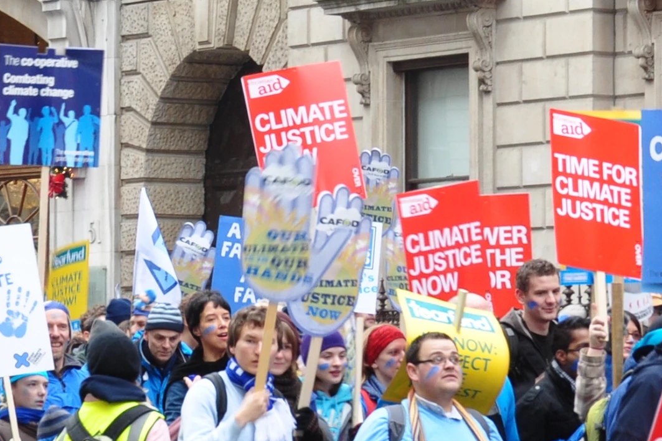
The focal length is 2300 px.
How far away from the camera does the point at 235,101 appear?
2359cm

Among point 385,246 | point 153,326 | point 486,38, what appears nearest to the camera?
point 153,326

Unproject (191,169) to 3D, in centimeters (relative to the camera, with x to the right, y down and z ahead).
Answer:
(-143, -52, 2353)

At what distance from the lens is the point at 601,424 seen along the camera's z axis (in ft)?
28.6

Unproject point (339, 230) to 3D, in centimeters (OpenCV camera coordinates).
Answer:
(3, 4, 889)

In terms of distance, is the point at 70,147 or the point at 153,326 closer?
the point at 153,326

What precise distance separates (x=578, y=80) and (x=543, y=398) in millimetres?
8917

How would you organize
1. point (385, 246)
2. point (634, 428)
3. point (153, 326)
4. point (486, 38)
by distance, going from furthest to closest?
point (486, 38) > point (385, 246) > point (153, 326) > point (634, 428)

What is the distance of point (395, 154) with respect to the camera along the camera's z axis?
66.9 feet

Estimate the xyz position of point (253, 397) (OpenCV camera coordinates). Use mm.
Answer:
(-274, 628, 8166)

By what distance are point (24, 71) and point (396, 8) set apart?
17.6 feet

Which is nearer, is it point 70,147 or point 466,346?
point 466,346

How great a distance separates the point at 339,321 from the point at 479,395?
65cm

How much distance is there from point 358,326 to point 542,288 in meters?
1.27

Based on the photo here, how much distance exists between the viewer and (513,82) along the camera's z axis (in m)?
19.3

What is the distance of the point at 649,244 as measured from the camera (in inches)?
410

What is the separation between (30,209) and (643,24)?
9.20 metres

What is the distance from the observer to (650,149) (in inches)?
412

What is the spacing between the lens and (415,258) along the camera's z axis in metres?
12.0

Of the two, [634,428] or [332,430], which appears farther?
[332,430]

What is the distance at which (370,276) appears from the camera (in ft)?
38.3

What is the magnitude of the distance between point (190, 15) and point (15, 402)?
12404 millimetres

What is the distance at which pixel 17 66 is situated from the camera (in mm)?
15284
